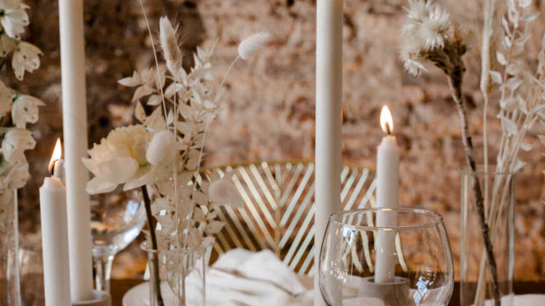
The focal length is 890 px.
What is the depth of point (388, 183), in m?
0.94
